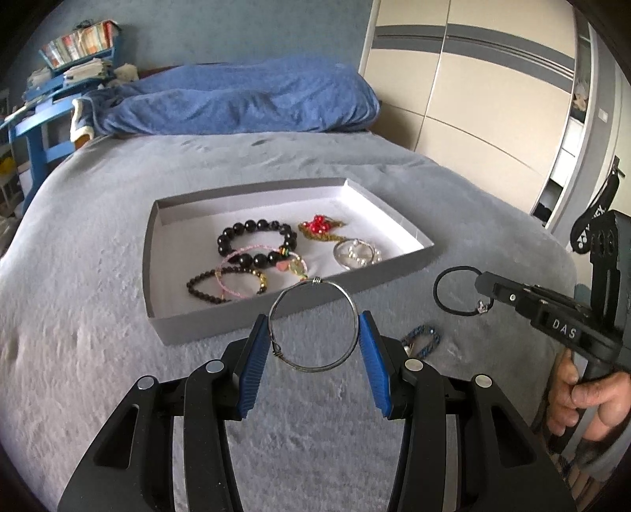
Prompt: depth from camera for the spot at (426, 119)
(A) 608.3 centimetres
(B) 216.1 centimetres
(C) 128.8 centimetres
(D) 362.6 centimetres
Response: (C) 128.8 centimetres

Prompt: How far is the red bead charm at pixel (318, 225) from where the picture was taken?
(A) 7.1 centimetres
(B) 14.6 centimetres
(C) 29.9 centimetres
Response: (C) 29.9 centimetres

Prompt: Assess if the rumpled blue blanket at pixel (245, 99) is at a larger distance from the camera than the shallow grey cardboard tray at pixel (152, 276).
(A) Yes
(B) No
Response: (A) Yes

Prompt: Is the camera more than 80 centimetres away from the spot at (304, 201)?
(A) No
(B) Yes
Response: (A) No

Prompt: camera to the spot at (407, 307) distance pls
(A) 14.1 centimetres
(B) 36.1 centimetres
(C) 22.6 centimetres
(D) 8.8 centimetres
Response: (C) 22.6 centimetres

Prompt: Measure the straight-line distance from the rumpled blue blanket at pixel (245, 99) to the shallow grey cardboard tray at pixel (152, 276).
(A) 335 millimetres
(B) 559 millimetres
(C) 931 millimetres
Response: (C) 931 millimetres

